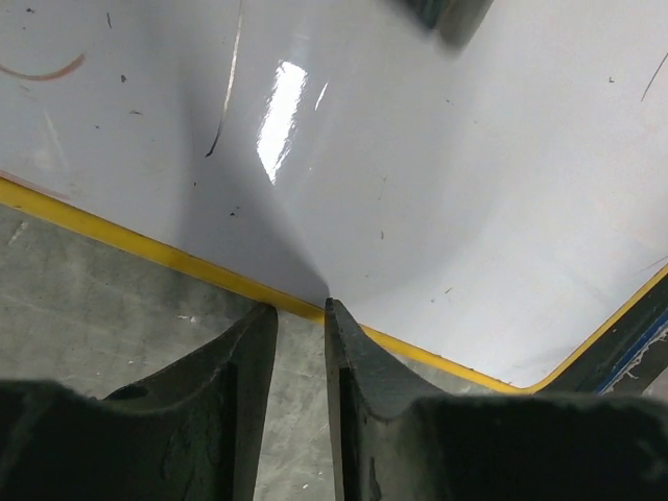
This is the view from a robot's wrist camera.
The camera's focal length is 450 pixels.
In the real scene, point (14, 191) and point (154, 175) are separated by 3.1 centimetres, point to point.
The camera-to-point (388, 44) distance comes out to 11.3 centimetres.
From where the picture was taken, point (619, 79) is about 15.1 centimetres away.
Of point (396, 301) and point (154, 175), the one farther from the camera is point (396, 301).
